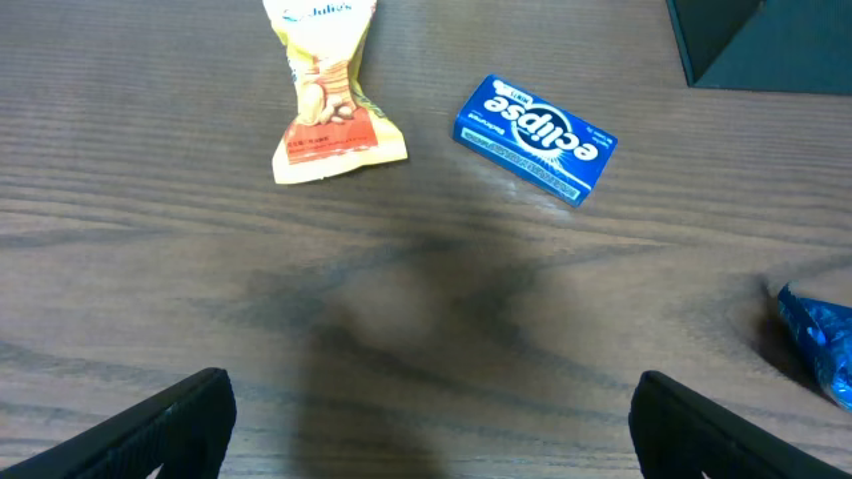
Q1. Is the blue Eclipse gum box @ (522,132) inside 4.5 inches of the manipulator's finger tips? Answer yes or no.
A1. No.

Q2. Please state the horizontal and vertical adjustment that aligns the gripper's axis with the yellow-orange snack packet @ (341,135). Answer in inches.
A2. Go 1.7 inches left and 1.0 inches up.

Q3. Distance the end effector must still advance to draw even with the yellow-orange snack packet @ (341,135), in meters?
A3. Something like 0.140 meters.

